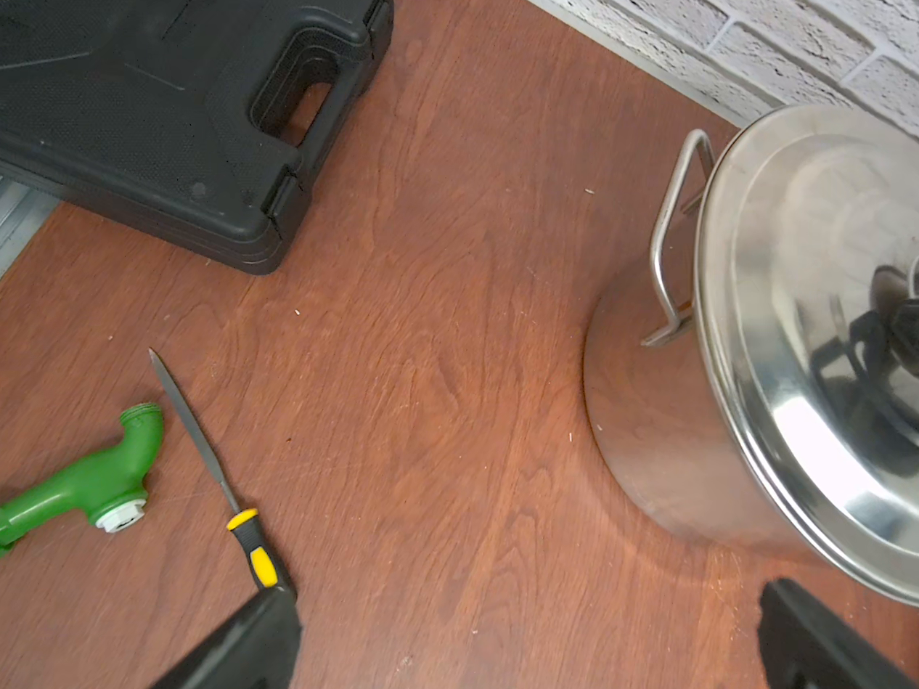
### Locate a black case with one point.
(146, 62)

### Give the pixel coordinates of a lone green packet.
no lone green packet in this image

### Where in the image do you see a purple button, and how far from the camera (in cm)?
purple button not visible

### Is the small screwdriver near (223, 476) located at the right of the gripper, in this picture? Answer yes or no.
no

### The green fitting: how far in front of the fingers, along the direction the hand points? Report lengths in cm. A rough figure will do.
~13 cm

